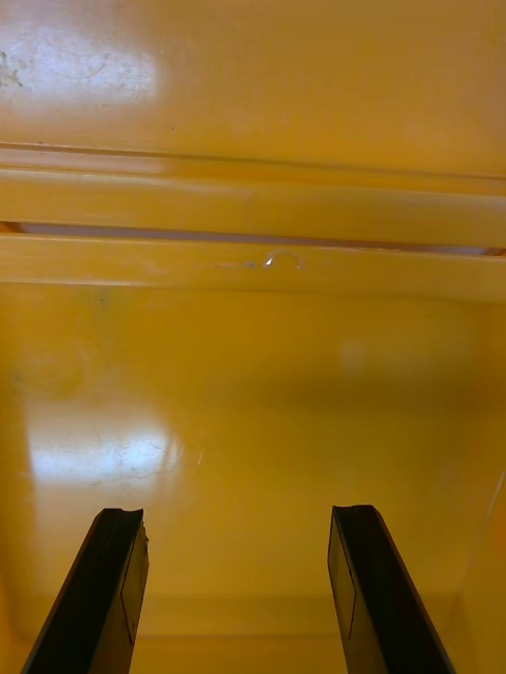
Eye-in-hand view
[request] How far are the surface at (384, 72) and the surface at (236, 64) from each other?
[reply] 58 mm.
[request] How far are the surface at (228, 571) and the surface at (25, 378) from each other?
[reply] 173 mm.
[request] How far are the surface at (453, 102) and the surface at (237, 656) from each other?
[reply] 353 mm.
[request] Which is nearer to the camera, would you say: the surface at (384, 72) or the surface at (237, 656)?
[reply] The surface at (384, 72).
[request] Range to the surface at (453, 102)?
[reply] 165 mm.
